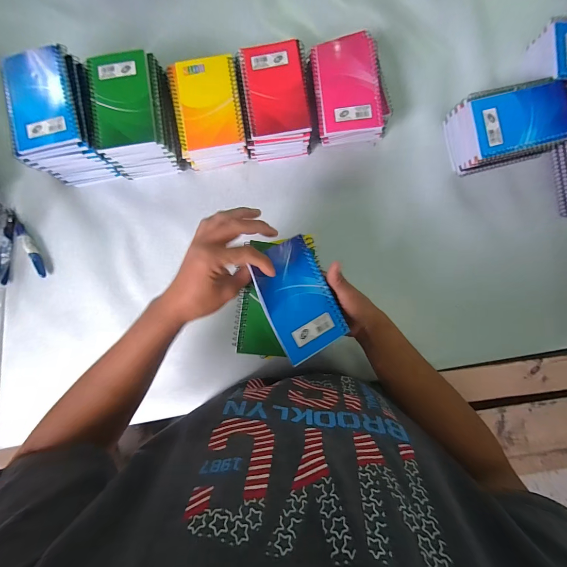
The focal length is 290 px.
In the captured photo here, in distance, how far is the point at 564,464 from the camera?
1.025 m

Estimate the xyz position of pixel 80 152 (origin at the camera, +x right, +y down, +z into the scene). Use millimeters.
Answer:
(-279, -179, 397)

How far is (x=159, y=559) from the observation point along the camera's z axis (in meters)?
0.158

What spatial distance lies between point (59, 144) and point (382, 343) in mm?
489

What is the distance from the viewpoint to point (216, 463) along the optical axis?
0.688 ft

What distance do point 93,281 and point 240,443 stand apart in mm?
378

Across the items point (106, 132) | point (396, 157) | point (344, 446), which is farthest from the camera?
point (396, 157)

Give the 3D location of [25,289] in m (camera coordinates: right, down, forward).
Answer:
(-0.411, 0.009, 0.461)

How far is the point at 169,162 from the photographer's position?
431 millimetres

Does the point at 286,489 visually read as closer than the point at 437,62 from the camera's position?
Yes

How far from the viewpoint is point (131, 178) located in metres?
0.461

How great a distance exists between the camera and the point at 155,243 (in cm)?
46.6

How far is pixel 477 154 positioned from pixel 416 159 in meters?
0.081

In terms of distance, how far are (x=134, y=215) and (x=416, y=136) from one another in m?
0.468

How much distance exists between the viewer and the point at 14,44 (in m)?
0.470

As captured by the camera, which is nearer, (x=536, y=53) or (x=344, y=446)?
(x=344, y=446)

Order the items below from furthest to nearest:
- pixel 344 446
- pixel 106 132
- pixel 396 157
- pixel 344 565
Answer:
pixel 396 157 > pixel 106 132 > pixel 344 446 > pixel 344 565

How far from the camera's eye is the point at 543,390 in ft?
3.325

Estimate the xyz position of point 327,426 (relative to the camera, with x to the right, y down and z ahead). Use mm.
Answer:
(37, 123, 249)

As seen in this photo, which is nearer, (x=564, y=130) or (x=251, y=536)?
(x=251, y=536)

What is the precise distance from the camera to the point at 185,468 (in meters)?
0.212

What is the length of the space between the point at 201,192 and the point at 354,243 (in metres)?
0.263

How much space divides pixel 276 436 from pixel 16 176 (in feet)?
1.882
